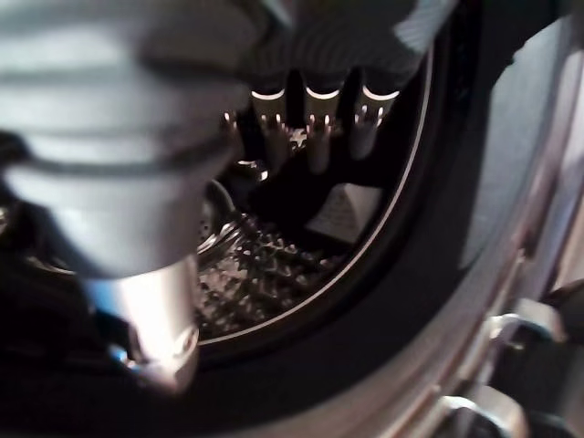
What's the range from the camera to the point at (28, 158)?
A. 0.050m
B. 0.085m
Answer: A.
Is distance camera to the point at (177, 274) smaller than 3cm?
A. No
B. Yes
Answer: A.
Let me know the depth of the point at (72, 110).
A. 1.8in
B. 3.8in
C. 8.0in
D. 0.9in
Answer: A.
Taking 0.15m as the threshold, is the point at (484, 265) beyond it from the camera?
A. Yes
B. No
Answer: B.
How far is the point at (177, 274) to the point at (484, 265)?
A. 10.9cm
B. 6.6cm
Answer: A.
